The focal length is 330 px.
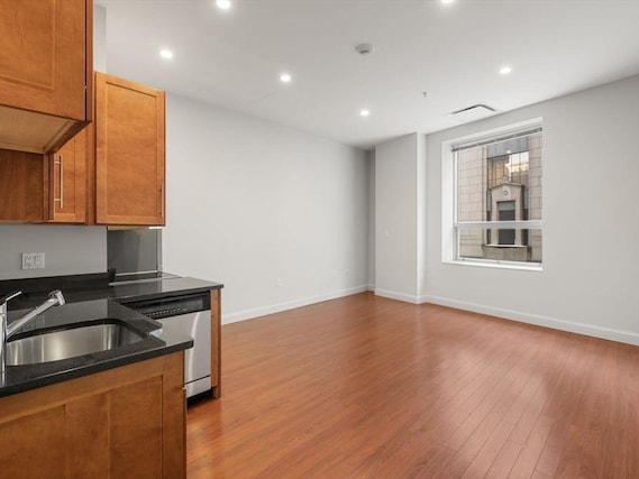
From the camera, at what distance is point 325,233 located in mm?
6028

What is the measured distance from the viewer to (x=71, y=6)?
3.81ft

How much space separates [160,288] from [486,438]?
237cm

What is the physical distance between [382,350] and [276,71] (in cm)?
315

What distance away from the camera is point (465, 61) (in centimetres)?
323

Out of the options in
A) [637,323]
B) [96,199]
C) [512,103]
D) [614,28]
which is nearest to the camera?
[96,199]

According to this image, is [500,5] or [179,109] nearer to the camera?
[500,5]

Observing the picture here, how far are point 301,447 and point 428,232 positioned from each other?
14.5 feet

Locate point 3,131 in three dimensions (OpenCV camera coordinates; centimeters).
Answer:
(-125, -43, 137)

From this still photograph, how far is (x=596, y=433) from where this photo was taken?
2026 mm

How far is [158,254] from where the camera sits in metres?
3.27

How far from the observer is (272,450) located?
6.43ft

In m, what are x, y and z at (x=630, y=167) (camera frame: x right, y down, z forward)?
(3.40, -0.78, 3.50)

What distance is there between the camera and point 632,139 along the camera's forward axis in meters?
3.48

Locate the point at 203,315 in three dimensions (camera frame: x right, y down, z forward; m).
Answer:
(-0.85, 0.56, 2.49)

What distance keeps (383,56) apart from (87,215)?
2.83 metres

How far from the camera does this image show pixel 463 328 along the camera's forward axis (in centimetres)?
423

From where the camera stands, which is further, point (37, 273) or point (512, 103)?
point (512, 103)

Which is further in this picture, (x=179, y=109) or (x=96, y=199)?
(x=179, y=109)

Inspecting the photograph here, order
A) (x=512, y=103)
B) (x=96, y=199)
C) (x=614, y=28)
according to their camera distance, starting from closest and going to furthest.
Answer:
(x=96, y=199) < (x=614, y=28) < (x=512, y=103)

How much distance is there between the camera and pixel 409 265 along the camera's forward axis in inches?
225

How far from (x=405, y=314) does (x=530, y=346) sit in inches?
66.9

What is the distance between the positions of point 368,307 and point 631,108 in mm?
4097
